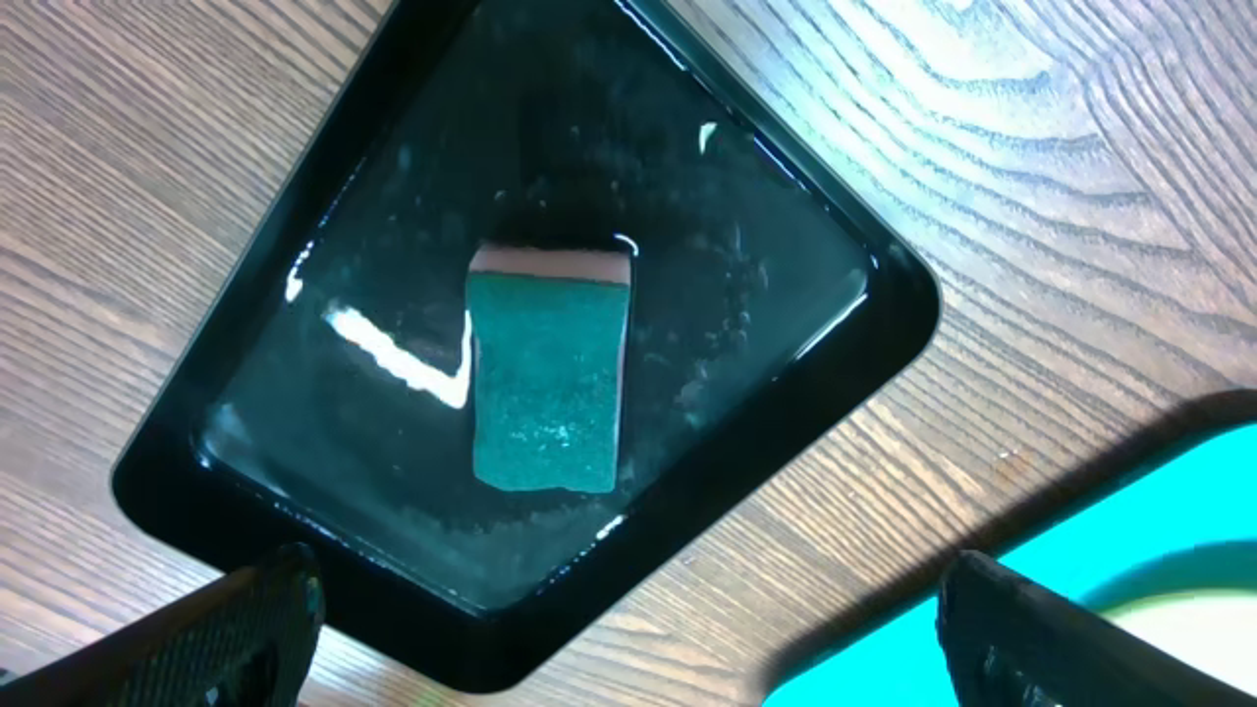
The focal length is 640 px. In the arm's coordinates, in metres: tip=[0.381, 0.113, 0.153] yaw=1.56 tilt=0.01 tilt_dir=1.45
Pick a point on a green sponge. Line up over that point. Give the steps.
Green sponge: pixel (546, 295)
Where the gripper would land: (627, 281)
Offset right in the picture ≈ -0.026 m
Offset up in the picture ≈ -0.004 m
Picture right, in the arm's axes = (cos(yaw), sin(yaw)) = (cos(1.56), sin(1.56)) = (0.011, 1.000)
Picture up, in the arm's axes = (-sin(yaw), cos(yaw)) = (-1.000, 0.011)
Move = offset right · picture right + offset up · picture up = -0.026 · (0.011, 1.000) + (-0.004) · (-1.000, 0.011) = (0.004, -0.026) m
Goal = tip + move = (0.381, 0.113) + (0.004, -0.026) = (0.385, 0.087) m
Distance to move = √(0.004² + (-0.026)²) = 0.026 m
Lined up before the move (within 0.02 m)? 0.026 ≥ 0.02, so no
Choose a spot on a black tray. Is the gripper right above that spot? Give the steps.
Black tray: pixel (543, 124)
Where the gripper would land: (627, 281)
Offset right in the picture ≈ -0.028 m
Offset up in the picture ≈ 0.047 m
Picture right, in the arm's axes = (cos(yaw), sin(yaw)) = (cos(1.56), sin(1.56)) = (0.011, 1.000)
Picture up, in the arm's axes = (-sin(yaw), cos(yaw)) = (-1.000, 0.011)
Move = offset right · picture right + offset up · picture up = -0.028 · (0.011, 1.000) + 0.047 · (-1.000, 0.011) = (-0.047, -0.027) m
Goal = tip + move = (0.381, 0.113) + (-0.047, -0.027) = (0.334, 0.086) m
Distance to move = √((-0.047)² + (-0.027)²) = 0.054 m
Lined up (within 0.02 m)? 0.054 ≥ 0.02, so no
